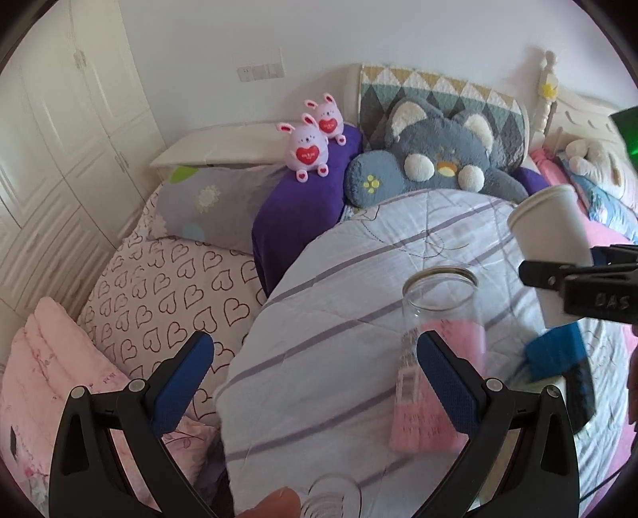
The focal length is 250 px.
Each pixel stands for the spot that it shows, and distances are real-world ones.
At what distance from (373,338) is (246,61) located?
1.316m

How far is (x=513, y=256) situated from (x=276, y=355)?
29.7cm

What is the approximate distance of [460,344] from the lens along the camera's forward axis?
5.09 inches

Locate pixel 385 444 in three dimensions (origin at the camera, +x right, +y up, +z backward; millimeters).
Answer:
(55, -139, -143)

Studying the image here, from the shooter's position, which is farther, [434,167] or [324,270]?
[434,167]

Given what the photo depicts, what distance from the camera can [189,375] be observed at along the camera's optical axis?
0.269 ft

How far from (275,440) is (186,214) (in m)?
0.922

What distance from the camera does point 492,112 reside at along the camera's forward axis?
589 mm

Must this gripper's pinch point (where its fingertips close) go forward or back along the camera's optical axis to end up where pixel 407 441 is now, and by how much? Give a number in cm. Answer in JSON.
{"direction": "back", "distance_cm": 2.0}

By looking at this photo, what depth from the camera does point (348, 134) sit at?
2.415 ft

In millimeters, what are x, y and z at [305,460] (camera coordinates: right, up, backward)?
(-6, -150, -142)

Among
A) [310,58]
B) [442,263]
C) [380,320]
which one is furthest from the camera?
[310,58]

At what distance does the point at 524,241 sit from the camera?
0.131 m

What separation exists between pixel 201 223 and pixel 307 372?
82.1 cm

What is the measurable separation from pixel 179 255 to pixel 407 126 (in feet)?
3.133

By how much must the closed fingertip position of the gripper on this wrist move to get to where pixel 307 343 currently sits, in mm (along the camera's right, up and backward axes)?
(-5, -35, -73)

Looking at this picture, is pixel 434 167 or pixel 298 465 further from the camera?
pixel 434 167

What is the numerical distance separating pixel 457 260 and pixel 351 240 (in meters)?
0.123

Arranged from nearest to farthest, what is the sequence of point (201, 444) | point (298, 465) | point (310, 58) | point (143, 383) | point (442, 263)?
point (143, 383), point (298, 465), point (442, 263), point (201, 444), point (310, 58)

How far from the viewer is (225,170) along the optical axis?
35.85 inches

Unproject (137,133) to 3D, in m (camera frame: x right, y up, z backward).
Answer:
(-1.203, 0.881, -1.188)

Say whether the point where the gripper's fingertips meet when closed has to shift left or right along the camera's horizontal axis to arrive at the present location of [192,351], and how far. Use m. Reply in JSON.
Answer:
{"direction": "left", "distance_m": 0.049}

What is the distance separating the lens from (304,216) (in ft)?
1.764

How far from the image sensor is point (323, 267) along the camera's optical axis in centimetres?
25.1

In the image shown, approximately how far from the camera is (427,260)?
0.243m

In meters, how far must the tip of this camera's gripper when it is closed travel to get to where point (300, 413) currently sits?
0.092

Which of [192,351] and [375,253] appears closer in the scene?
[192,351]
